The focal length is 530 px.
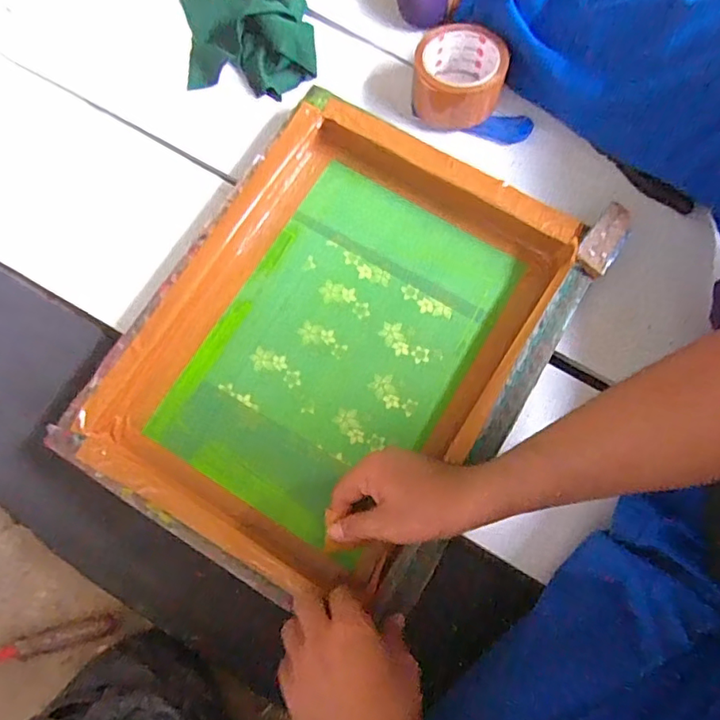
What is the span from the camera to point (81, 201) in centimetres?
58.1

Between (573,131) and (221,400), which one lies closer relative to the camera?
(221,400)

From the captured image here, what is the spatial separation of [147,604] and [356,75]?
0.611 metres

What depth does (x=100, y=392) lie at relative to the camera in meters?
0.493

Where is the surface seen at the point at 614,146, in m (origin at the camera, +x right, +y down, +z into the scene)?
(0.270, -0.226, 0.575)

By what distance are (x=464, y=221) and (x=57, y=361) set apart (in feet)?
1.462

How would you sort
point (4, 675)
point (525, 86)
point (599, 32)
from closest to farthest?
point (4, 675) < point (599, 32) < point (525, 86)

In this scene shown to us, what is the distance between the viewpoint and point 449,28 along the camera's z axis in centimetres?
57.4

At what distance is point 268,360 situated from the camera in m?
0.538

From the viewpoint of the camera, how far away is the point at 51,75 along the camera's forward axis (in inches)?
23.84

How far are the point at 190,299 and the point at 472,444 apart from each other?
0.311 m

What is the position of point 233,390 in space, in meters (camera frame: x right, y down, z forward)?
(-0.128, 0.031, 0.530)

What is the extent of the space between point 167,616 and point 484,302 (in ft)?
1.417

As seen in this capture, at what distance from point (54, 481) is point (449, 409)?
391 mm

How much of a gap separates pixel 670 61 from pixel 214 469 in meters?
0.573

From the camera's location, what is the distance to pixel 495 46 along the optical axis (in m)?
0.568

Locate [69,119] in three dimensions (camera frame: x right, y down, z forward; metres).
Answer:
(-0.326, -0.269, 0.597)

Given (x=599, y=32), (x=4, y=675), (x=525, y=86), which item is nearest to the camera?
(x=4, y=675)

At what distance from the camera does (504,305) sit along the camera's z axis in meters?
0.542

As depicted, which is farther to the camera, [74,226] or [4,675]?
[74,226]

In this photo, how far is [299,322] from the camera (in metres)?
0.548

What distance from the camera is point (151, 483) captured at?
47.6cm
